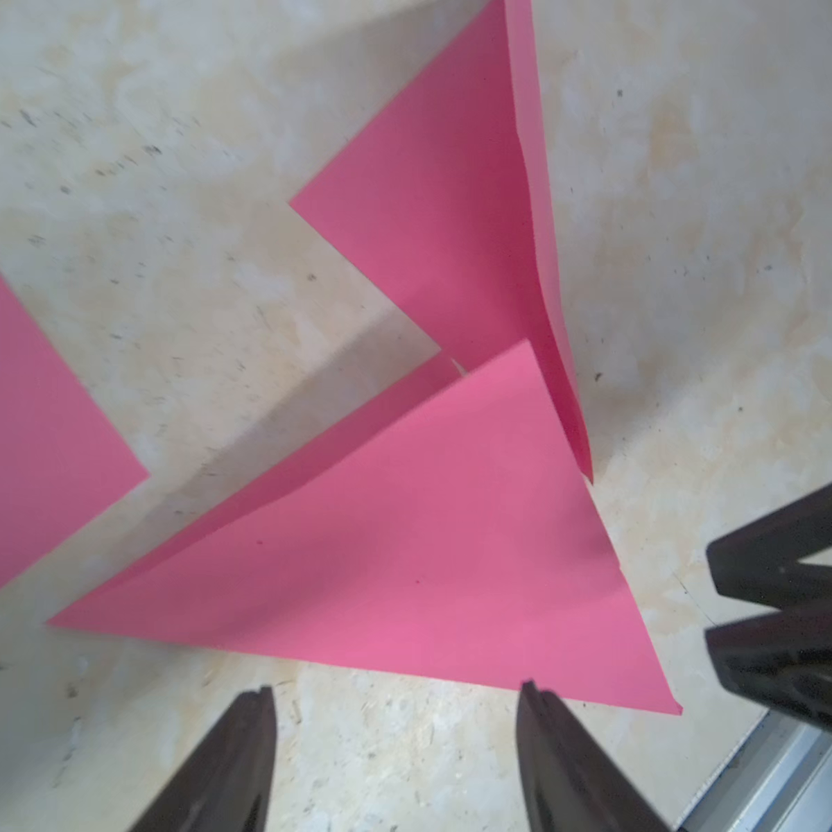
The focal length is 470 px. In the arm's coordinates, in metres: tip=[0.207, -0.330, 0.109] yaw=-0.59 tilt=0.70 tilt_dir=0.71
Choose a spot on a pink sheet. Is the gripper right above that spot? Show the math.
Pink sheet: at (434, 561)
Spot straight below the gripper: (326, 618)
Error right in the picture: about 0.045 m
Error up in the picture: about 0.019 m
Picture right, in the arm's axes = (cos(yaw), sin(yaw)) = (cos(-0.59), sin(-0.59)) = (0.831, -0.556)
Picture up, in the arm's axes = (-sin(yaw), cos(yaw)) = (0.556, 0.831)
Move = error right * picture right + error up * picture up = 0.045 * (0.831, -0.556) + 0.019 * (0.556, 0.831) = (0.048, -0.009) m
New position = tip + move = (0.207, -0.330) + (0.048, -0.009) = (0.255, -0.339) m
Length of the move = sqrt(0.048^2 + (-0.009)^2) = 0.049 m
Lined up (within 0.02 m)? 0.049 >= 0.02, so no
